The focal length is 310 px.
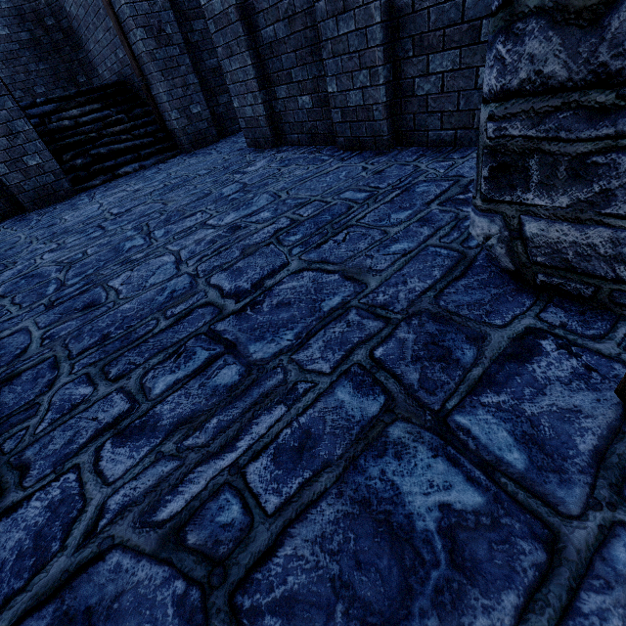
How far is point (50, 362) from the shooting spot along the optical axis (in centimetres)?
215

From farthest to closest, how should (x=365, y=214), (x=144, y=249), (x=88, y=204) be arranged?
(x=88, y=204), (x=144, y=249), (x=365, y=214)

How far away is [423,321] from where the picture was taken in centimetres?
167

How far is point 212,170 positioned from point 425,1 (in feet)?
13.1

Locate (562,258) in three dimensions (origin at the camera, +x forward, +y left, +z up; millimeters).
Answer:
(1466, -1170, 254)

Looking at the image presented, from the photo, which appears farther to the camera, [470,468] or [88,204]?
[88,204]

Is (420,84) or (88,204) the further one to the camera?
(88,204)

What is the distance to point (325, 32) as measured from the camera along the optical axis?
13.0ft

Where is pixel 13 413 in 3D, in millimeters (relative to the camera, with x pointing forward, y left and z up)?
(1828, 1751, -586)

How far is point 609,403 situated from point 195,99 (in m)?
9.52

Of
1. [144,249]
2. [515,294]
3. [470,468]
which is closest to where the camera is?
[470,468]

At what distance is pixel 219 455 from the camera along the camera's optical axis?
4.37 feet

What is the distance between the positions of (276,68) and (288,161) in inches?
64.5

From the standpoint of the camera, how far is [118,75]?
9.16 m

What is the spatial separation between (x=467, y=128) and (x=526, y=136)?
9.06ft

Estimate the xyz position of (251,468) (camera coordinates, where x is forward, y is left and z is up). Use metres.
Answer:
(1.26, 0.25, -0.62)

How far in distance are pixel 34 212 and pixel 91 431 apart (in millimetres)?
7206

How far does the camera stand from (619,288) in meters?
1.37

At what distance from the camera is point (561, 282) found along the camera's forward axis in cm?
153

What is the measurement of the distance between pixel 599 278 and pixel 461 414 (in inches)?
35.7

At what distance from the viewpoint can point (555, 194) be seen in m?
1.35

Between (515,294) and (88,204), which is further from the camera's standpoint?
(88,204)

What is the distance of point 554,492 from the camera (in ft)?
3.22
